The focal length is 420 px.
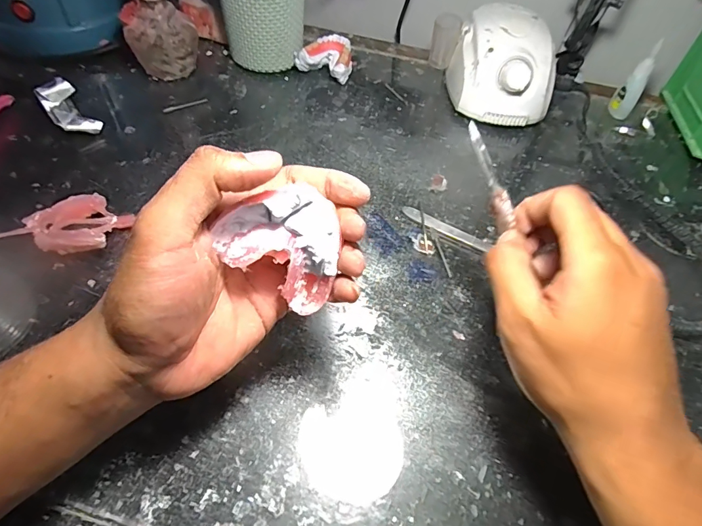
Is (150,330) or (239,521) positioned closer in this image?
(150,330)

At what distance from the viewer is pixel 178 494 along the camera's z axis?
0.774 feet

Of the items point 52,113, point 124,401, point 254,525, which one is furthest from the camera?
point 52,113

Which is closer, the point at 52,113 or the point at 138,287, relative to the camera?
the point at 138,287

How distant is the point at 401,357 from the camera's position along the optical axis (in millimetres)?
297

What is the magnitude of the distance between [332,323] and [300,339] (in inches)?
1.03

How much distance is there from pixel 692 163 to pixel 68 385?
0.599m

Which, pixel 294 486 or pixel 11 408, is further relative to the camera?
pixel 294 486

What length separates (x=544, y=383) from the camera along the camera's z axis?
198 millimetres

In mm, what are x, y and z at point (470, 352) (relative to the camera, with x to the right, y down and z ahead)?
(86, 65, 305)

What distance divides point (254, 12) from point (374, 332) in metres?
0.364

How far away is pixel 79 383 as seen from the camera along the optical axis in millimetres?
180

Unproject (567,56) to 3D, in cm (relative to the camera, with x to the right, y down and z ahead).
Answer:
(26.8, -25.5, 52.2)

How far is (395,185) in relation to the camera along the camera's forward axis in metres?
0.407

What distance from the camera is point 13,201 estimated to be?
36.5cm

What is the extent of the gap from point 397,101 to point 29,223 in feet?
1.248

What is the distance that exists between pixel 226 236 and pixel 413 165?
266 millimetres

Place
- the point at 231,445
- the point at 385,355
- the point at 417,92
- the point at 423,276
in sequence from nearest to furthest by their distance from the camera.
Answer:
1. the point at 231,445
2. the point at 385,355
3. the point at 423,276
4. the point at 417,92

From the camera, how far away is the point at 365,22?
58.8 cm

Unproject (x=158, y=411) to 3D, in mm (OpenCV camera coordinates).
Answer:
(-121, 93, 264)

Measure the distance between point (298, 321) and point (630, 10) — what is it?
545 mm

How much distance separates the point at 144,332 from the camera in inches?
6.84

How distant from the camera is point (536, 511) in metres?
0.248
